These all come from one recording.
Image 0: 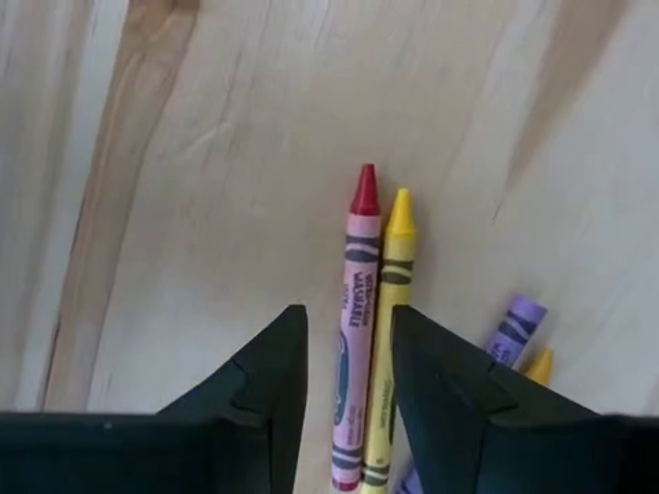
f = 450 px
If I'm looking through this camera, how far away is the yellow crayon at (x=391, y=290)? Its depth is about 4.5 inches.
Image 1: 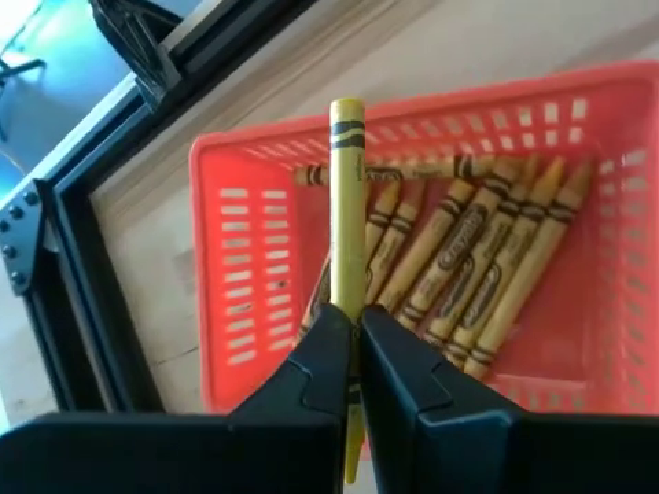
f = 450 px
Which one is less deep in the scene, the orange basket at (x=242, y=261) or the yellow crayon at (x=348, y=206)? It's the yellow crayon.
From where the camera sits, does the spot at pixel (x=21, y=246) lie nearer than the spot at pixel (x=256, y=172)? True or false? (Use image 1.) false
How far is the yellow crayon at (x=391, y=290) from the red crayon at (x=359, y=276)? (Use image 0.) Somewhere around 0.4 inches.
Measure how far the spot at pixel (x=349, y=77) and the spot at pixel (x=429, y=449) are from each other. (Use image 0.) It comes to 3.3 inches.
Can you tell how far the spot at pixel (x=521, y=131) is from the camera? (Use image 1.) 5.5 inches.
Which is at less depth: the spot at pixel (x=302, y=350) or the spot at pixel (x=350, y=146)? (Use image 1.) The spot at pixel (x=302, y=350) is closer to the camera.
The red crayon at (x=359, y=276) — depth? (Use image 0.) About 4.4 inches from the camera.
